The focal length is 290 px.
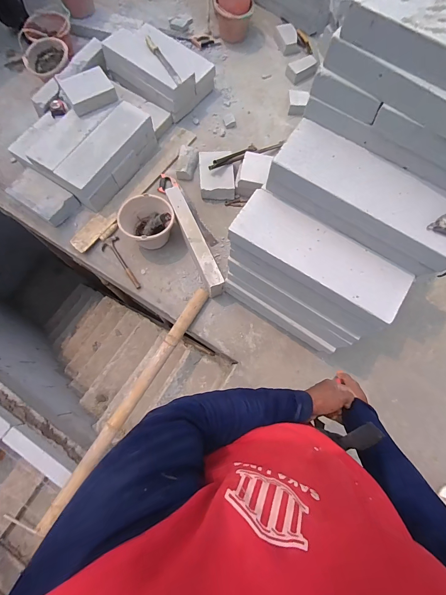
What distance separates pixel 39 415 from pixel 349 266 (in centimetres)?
164.9

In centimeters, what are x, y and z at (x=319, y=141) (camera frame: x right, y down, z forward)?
(28.9, -46.6, 88.2)

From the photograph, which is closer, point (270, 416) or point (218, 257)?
point (270, 416)

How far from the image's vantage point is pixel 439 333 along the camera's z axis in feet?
4.955

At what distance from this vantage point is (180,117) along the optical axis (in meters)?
1.784

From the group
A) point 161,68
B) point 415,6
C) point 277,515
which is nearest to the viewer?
point 277,515

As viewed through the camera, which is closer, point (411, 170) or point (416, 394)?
point (411, 170)

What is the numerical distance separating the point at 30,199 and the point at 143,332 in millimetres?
1045

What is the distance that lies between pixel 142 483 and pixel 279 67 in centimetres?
239.6

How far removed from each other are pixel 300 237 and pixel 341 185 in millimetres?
190

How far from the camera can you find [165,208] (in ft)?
4.954

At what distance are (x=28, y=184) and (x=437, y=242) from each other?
182.9cm

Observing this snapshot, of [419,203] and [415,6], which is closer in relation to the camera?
[415,6]

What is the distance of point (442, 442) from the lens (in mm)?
1379

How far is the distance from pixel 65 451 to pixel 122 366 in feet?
2.167

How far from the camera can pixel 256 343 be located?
150.4 cm

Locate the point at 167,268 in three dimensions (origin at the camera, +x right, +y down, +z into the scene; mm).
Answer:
(-299, -156, 1586)

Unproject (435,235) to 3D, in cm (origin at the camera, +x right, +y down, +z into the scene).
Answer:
(58.5, -17.1, 80.9)

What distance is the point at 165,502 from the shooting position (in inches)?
8.20

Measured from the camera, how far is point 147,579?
0.147 metres

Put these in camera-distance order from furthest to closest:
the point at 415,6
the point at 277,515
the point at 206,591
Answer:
the point at 415,6 > the point at 277,515 > the point at 206,591

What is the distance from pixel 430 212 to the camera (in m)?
0.827

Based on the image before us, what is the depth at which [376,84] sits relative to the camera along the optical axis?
2.433 ft
